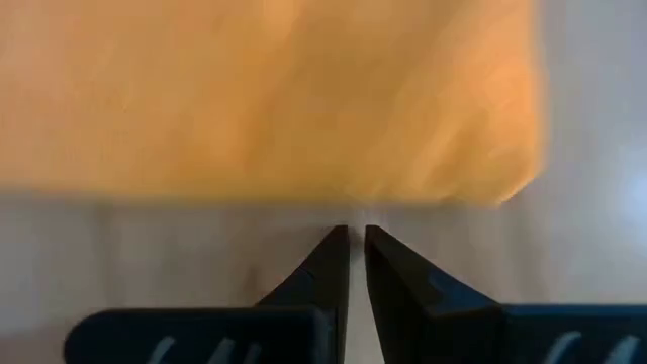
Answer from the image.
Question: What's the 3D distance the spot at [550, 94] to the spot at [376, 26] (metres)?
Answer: 0.067 m.

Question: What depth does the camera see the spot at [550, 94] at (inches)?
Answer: 4.5 in.

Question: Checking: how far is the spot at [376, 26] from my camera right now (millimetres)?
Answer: 110 mm.

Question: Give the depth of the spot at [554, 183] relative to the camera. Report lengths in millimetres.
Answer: 114 mm.

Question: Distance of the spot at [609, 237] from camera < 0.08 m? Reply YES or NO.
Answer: NO.

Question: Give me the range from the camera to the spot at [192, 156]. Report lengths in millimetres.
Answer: 106 mm.

